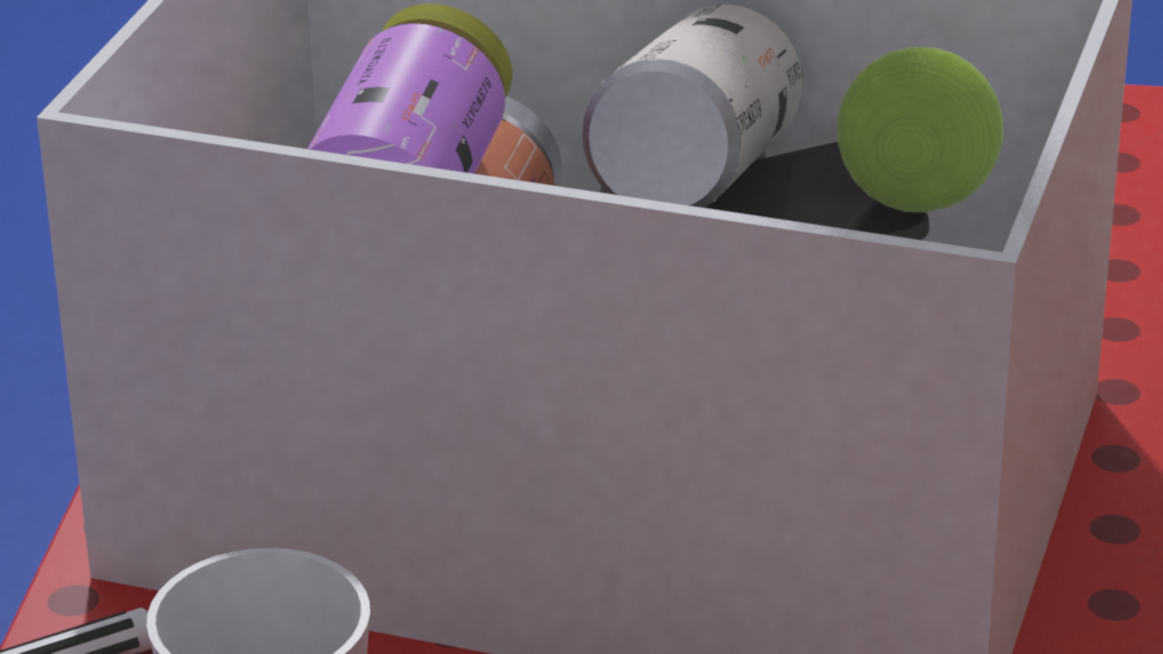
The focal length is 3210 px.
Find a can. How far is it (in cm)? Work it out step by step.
Location: (693, 107)
Edges: (637, 54), (749, 165)
Span in pixels = √((749 − 637)² + (165 − 54)²) = 158 px
Actual span ≈ 6.5 cm
Distance from the camera = focal length × actual span ÷ span in pixels = 3210 × 6.5 ÷ 158 = 132.1 cm
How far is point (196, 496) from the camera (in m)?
1.31
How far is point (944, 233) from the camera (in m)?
1.43
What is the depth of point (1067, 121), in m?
1.22
